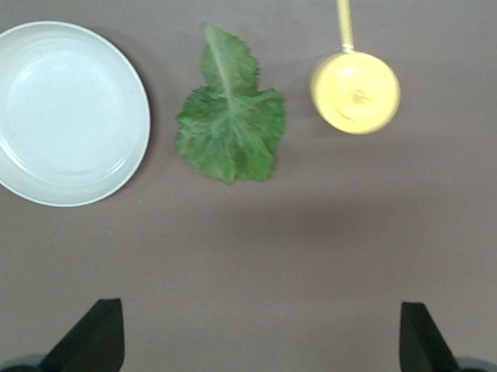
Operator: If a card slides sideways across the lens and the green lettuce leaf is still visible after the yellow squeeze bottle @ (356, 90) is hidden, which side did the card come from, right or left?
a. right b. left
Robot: a.
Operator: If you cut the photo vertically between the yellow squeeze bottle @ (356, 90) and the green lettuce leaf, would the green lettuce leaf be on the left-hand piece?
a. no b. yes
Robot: b.
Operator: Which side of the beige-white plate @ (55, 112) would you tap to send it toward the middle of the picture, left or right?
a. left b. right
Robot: a.
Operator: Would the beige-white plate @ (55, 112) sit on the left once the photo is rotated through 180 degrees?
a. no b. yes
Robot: a.
